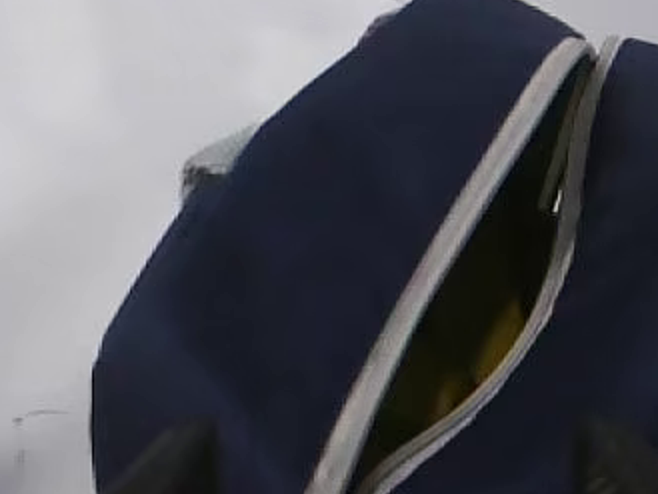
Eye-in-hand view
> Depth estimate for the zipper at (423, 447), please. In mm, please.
205 millimetres
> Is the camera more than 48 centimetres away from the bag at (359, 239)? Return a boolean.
False
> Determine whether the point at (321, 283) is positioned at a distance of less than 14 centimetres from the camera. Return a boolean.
False
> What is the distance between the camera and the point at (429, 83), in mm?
252 millimetres
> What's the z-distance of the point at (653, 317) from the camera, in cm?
22.4 centimetres
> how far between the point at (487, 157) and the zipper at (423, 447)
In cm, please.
7.2 centimetres
